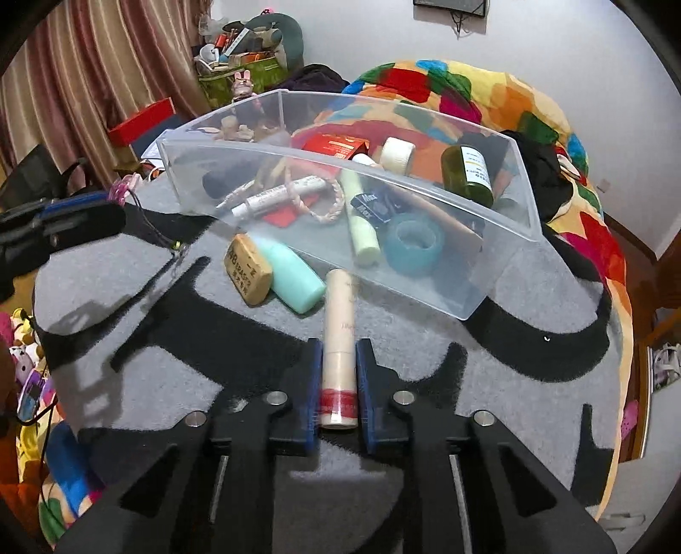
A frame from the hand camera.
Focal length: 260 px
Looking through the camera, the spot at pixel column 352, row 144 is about 0.226 metres away.
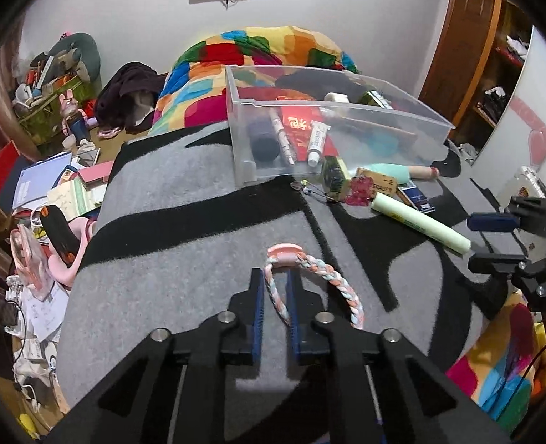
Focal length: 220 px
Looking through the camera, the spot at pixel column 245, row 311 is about 0.086 metres away.
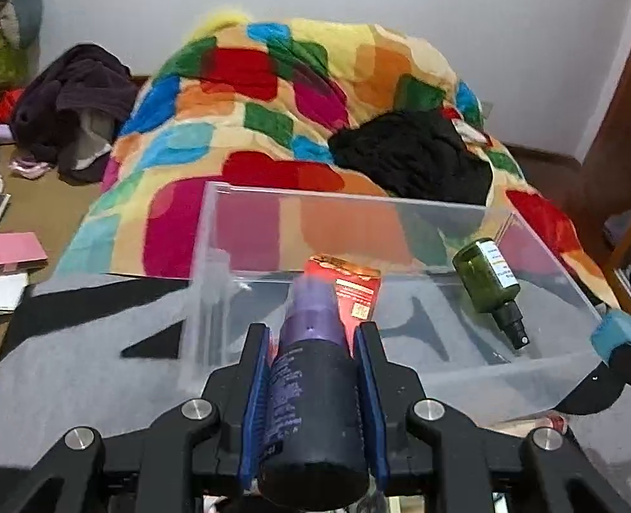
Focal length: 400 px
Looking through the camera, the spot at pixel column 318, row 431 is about 0.079 metres away.
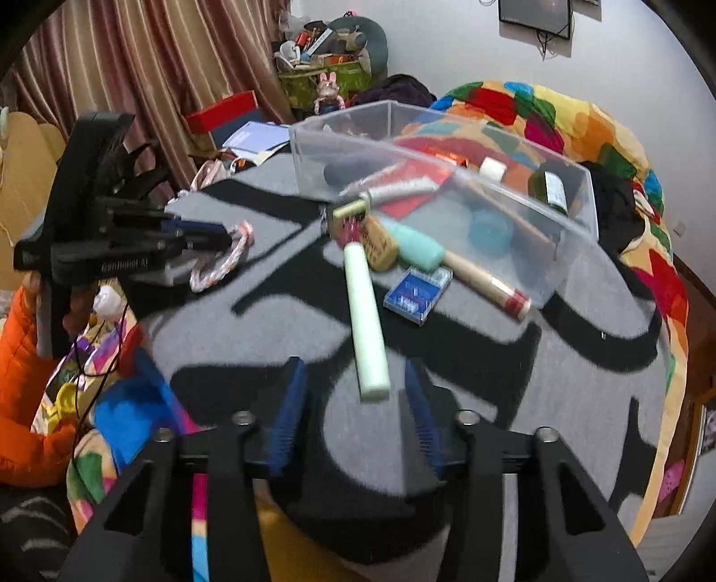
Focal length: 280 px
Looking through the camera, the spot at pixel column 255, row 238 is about 0.228 metres away.
